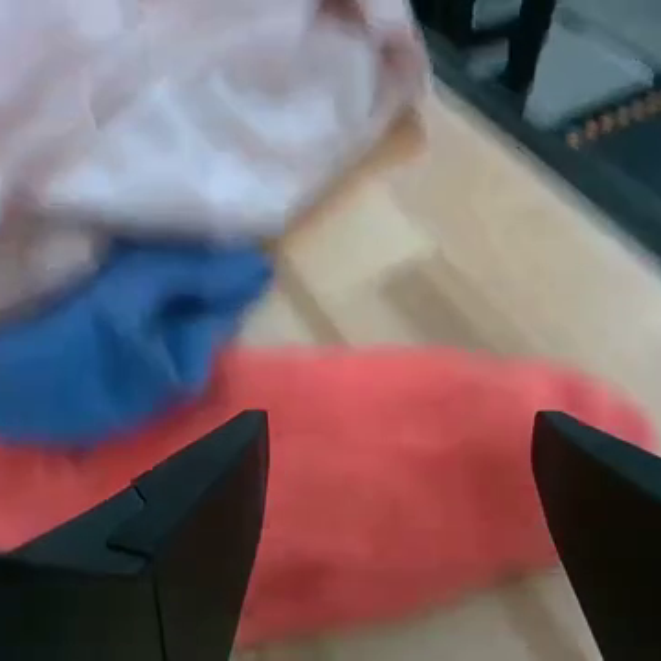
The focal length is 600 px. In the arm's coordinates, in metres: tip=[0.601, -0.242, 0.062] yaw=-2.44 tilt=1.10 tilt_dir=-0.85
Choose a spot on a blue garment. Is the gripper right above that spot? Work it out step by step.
Blue garment: at (105, 338)
Where the gripper would land: (400, 498)
Error right in the picture ≈ -0.067 m
Error up in the picture ≈ 0.032 m
Picture right, in the arm's axes = (cos(yaw), sin(yaw)) = (cos(-2.44), sin(-2.44)) = (-0.764, -0.645)
Picture up, in the arm's axes = (-sin(yaw), cos(yaw)) = (0.645, -0.764)
Move = error right · picture right + error up · picture up = -0.067 · (-0.764, -0.645) + 0.032 · (0.645, -0.764) = (0.072, 0.019) m
Target = tip + move = (0.601, -0.242) + (0.072, 0.019) = (0.673, -0.223) m
Length of the move = √(0.072² + 0.019²) = 0.074 m
Lined up (within 0.02 m)? 0.074 ≥ 0.02, so no
